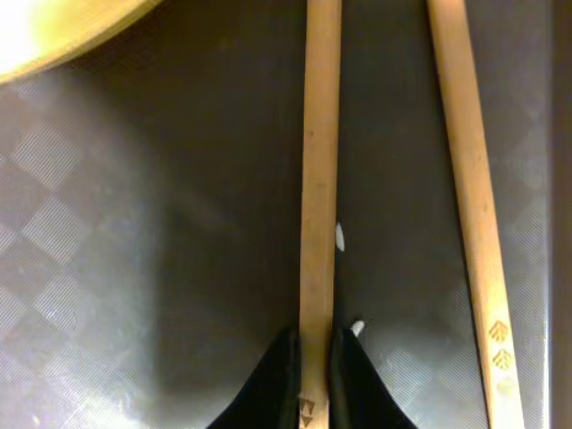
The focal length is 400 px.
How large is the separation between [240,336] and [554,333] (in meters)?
0.078

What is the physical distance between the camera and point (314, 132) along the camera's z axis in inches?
3.51

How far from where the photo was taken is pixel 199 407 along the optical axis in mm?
101

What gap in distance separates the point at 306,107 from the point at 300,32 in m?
0.018

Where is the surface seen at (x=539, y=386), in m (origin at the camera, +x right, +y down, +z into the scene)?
(0.064, 0.044, 0.096)

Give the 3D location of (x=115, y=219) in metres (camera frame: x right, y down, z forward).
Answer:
(-0.040, 0.001, 0.097)

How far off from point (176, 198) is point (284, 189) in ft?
0.084

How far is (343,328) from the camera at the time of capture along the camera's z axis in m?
0.097

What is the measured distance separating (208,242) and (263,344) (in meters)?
0.029

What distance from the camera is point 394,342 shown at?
98mm

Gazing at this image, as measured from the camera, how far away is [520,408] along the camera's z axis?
96mm

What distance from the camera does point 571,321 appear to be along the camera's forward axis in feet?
0.302

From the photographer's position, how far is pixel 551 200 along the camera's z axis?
9.1 centimetres

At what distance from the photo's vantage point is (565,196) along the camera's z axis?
90 millimetres

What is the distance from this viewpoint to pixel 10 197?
9.7 centimetres

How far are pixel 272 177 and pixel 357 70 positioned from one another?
32 millimetres

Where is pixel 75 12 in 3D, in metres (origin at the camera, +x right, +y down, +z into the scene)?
(-0.044, -0.043, 0.087)

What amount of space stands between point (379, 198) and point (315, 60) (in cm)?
3.5
